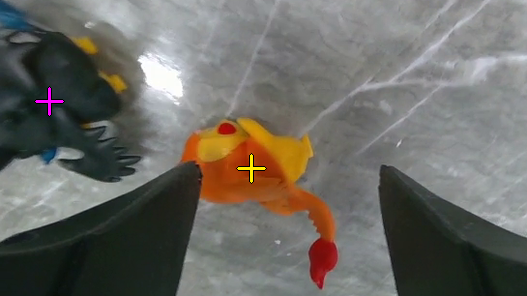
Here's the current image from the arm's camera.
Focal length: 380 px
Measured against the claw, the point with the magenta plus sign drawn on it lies left.
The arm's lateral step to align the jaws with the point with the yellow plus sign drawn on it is 1.6 centimeters left.
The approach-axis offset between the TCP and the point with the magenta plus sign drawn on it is 1.9 centimeters.
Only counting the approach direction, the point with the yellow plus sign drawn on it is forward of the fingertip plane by 0.6 centimeters.
